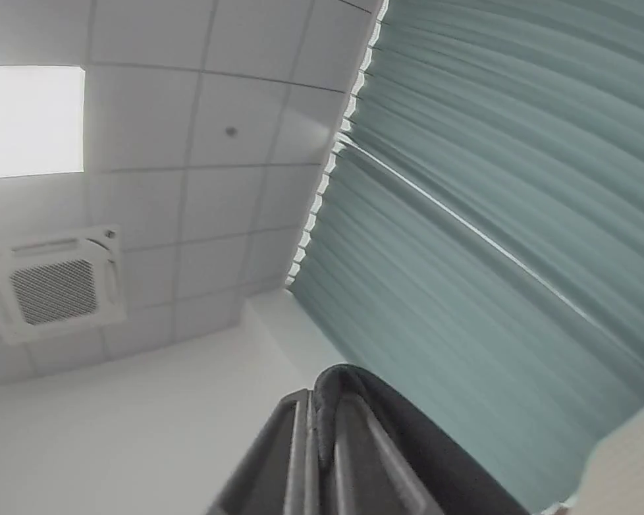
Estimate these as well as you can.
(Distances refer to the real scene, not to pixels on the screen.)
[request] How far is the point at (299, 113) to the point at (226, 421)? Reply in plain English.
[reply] Best guess: 2.40 metres.
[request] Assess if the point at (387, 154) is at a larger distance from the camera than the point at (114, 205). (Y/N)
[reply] Y
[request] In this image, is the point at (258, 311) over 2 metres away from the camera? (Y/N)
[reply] Y
